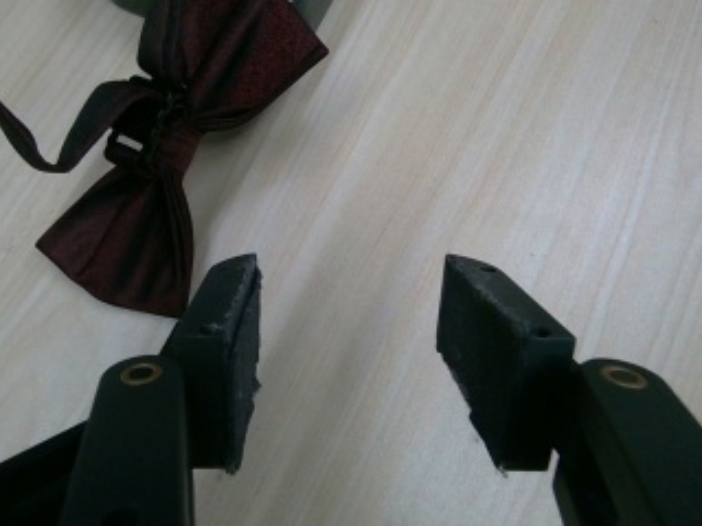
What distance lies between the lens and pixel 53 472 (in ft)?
0.195

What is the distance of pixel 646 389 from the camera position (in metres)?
0.068

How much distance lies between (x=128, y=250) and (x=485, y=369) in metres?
0.127

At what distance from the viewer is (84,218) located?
0.519 feet

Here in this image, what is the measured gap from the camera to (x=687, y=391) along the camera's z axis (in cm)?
17.5

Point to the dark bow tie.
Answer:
[163,165]

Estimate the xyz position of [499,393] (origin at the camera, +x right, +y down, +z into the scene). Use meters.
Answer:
(0.024, 0.021, 0.080)

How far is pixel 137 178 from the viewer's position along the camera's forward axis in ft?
0.503

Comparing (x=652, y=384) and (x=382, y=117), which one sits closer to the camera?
(x=652, y=384)

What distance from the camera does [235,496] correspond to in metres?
0.155

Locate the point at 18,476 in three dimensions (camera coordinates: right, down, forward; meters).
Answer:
(-0.042, 0.027, 0.057)

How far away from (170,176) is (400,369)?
0.337 feet

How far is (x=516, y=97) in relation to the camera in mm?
195

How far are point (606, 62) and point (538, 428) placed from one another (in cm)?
18.0

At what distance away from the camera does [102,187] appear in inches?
6.18

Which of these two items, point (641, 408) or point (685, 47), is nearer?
point (641, 408)

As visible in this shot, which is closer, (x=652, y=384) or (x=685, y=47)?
(x=652, y=384)

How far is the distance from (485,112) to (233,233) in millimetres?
110
